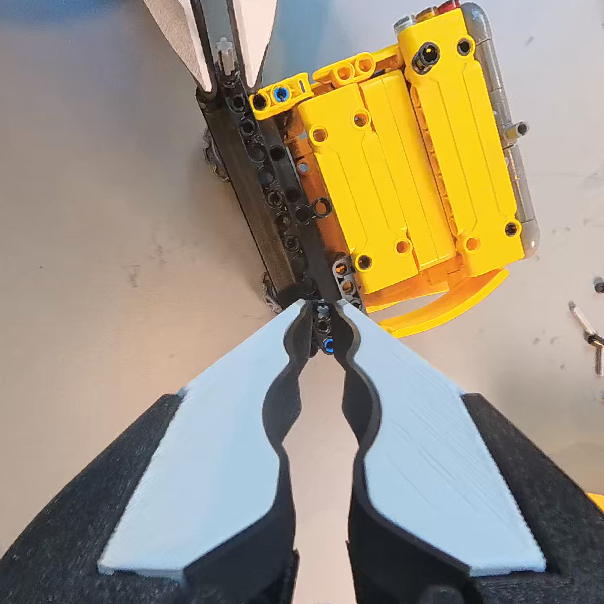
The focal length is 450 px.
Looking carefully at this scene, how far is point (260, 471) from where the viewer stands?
75mm

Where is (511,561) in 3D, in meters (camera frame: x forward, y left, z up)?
(0.059, -0.030, -0.037)

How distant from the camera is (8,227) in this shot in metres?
0.261

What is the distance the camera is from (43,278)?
26.3 centimetres

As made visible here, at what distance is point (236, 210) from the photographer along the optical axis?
0.271 meters

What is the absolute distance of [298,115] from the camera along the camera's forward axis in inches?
6.74

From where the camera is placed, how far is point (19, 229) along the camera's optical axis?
262 millimetres

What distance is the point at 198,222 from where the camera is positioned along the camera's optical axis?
0.270m

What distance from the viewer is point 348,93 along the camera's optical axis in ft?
0.551

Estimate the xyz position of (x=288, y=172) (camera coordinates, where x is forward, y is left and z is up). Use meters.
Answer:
(0.172, 0.004, 0.046)

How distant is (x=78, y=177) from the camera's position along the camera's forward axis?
264 mm
